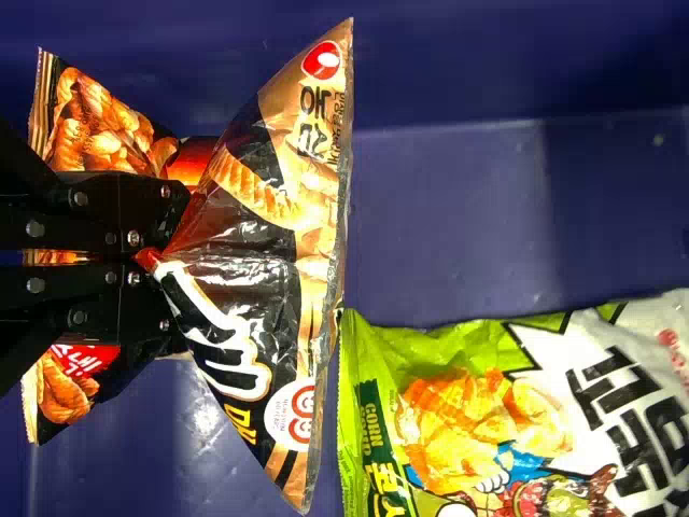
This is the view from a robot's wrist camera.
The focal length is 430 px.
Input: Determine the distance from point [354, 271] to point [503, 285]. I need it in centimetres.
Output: Estimated: 9.2 centimeters.
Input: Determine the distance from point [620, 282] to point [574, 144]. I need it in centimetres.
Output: Estimated: 9.1 centimeters.
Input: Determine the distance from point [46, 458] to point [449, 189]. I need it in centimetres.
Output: Estimated: 30.2 centimeters.
